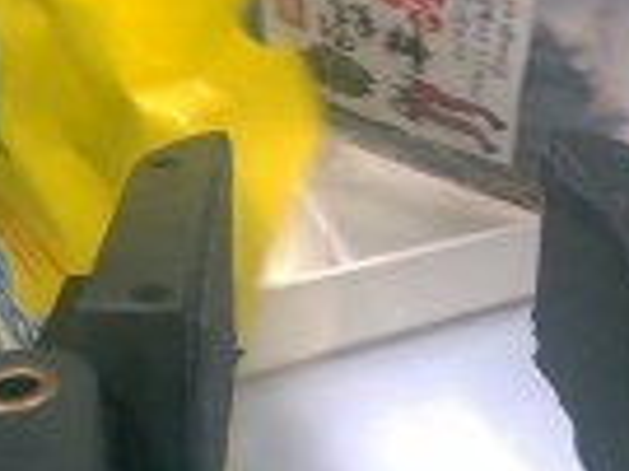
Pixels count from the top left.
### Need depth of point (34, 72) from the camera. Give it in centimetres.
16

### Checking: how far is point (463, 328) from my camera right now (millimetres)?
404

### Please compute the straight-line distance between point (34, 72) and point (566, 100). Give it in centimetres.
21

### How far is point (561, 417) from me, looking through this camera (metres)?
0.37

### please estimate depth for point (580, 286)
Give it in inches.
4

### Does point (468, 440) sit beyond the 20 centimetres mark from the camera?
Yes

